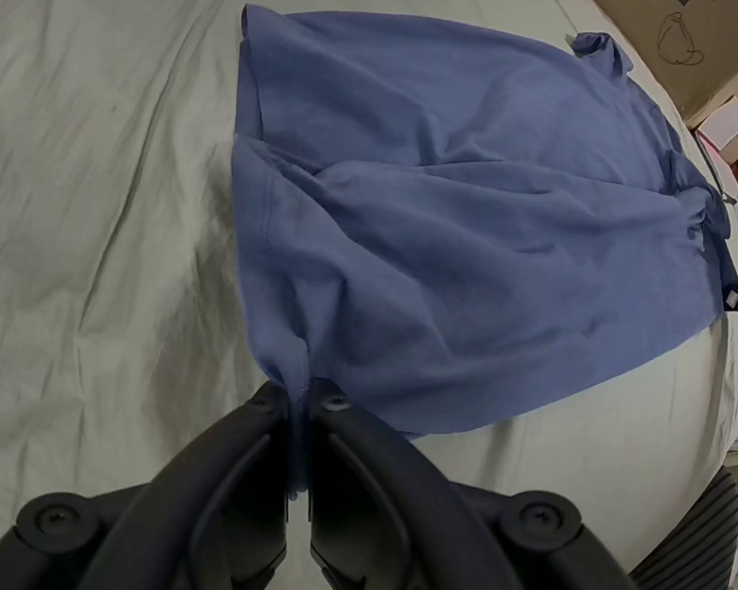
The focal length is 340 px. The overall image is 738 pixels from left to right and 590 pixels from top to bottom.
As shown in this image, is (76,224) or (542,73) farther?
(542,73)

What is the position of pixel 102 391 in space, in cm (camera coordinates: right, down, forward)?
(-12.5, 5.4, 12.8)

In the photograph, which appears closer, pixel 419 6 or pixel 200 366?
pixel 200 366

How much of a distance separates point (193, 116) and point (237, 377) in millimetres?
159

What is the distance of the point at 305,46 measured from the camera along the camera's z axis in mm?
186

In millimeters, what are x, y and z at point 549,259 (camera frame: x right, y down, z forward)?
(120, -19, 207)

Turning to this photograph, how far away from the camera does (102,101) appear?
153 millimetres

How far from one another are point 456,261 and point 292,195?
0.095 metres

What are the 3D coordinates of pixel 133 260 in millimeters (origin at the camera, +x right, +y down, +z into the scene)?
(-120, -14, 145)

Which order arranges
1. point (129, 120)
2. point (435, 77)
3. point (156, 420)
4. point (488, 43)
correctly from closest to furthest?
point (156, 420) < point (129, 120) < point (435, 77) < point (488, 43)

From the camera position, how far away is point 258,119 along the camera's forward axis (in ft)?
0.593

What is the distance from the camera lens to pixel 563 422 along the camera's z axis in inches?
7.79

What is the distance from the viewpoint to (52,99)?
14.0cm

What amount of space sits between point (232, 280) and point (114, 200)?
8.6 cm

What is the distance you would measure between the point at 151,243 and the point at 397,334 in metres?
0.133

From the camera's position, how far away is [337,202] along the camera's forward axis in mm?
171

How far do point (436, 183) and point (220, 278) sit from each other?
13.3cm

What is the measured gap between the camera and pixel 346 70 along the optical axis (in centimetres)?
18.9

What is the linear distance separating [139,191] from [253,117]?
0.276ft

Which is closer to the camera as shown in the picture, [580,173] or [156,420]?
[156,420]

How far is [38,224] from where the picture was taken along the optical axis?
0.128 meters

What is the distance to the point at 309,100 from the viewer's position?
190 millimetres

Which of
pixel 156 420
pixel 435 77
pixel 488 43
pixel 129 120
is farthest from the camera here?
pixel 488 43
